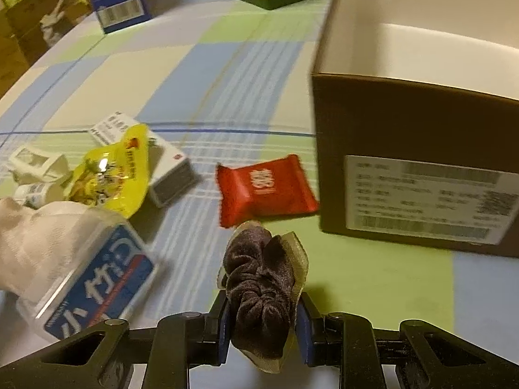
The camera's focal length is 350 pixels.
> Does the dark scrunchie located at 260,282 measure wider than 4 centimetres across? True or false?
False.
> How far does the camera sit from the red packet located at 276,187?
The red packet located at 276,187 sits about 23.0 centimetres away.
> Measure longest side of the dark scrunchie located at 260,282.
Around 5.2 centimetres, longest side.
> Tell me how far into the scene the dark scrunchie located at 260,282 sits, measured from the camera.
Somewhere near 12.7 centimetres.
